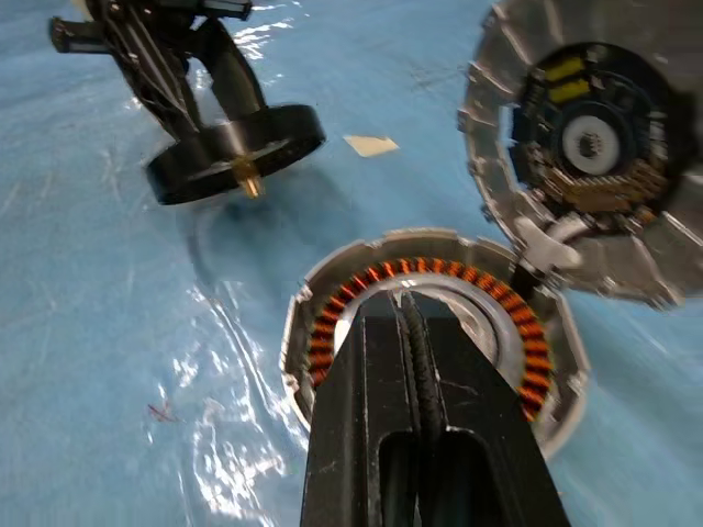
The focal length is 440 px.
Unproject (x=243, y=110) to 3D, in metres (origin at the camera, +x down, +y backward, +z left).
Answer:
(-0.075, -0.210, 0.051)

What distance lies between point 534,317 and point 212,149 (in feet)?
0.432

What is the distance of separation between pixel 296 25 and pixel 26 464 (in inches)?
16.92

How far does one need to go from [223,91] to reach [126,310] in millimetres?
117

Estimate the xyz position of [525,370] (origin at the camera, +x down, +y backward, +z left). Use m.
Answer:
(0.032, -0.132, -0.054)

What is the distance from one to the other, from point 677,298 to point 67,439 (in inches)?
7.99

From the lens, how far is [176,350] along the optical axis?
18.6cm

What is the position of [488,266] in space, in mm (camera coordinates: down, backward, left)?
(1, -159, -52)

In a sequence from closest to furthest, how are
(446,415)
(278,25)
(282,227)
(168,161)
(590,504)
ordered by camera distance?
(446,415) → (590,504) → (168,161) → (282,227) → (278,25)

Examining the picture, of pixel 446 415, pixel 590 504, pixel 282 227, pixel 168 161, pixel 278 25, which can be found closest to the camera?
pixel 446 415

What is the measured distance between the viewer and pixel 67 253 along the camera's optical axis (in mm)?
230

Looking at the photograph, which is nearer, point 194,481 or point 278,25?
point 194,481

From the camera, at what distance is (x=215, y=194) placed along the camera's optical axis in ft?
0.754

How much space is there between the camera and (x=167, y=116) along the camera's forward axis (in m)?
0.190

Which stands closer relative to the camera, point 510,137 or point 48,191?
point 510,137

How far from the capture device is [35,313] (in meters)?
0.203

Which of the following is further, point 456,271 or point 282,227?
point 282,227

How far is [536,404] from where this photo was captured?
12.3 cm

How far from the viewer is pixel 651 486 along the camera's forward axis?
138 millimetres

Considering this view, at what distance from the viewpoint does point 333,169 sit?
269 millimetres

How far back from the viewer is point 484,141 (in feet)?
0.471

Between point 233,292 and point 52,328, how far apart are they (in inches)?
3.28

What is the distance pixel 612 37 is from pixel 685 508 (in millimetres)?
139
